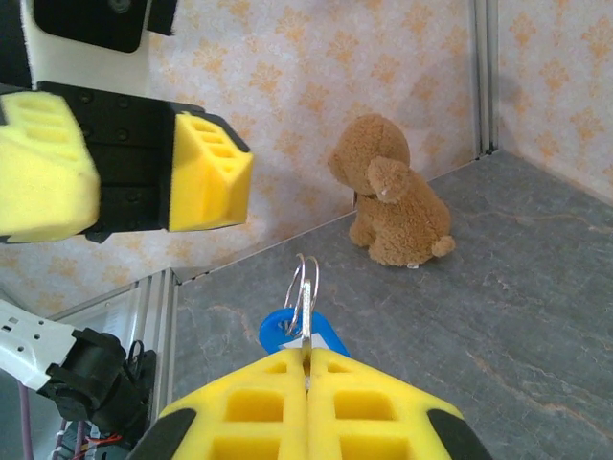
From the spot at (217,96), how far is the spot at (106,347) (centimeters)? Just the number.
42.2
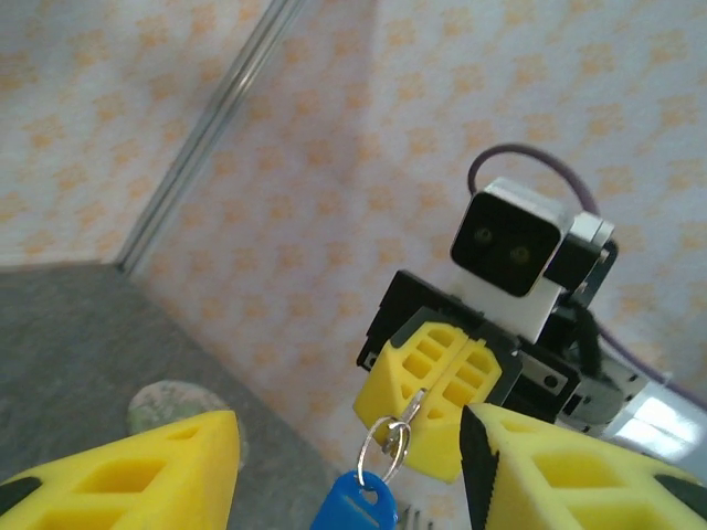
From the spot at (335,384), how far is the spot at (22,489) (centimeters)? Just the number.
77.7
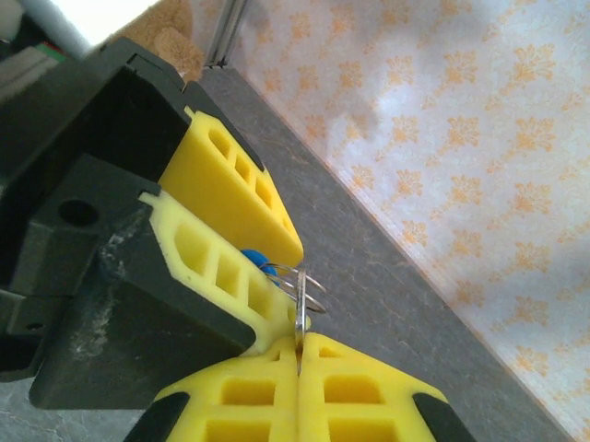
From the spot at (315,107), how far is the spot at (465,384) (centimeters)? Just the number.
55.2
